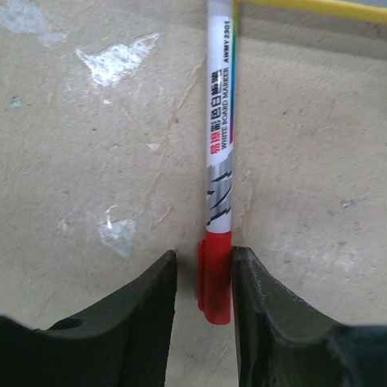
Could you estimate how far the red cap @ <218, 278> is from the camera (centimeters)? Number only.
14.2

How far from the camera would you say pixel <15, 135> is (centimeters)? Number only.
14.4

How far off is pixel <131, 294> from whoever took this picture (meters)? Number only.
0.095

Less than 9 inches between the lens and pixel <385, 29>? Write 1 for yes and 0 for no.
1

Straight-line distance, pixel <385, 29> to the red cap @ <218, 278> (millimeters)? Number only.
117

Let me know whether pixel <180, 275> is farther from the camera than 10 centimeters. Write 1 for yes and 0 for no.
1

